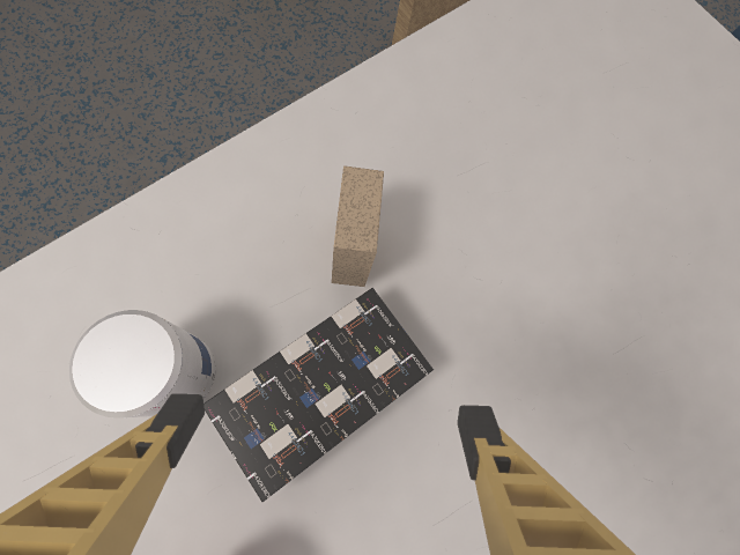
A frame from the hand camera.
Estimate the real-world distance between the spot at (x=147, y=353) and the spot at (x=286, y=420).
5 in

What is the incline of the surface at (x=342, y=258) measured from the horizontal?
90 degrees

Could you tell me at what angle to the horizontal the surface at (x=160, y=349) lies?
0 degrees

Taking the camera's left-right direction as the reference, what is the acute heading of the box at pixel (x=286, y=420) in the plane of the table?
36 degrees

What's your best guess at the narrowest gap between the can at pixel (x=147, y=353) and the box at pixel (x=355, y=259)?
5 in

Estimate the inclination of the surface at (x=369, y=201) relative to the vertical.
90 degrees

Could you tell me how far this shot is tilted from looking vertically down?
17 degrees

